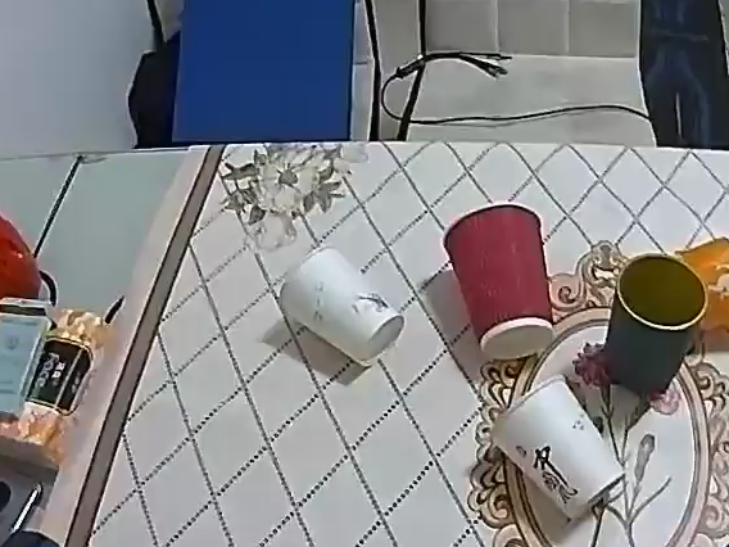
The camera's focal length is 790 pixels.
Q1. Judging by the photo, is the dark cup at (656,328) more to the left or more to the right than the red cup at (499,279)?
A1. right

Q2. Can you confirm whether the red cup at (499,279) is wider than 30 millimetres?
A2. yes

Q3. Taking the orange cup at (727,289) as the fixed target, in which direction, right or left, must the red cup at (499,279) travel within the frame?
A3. right

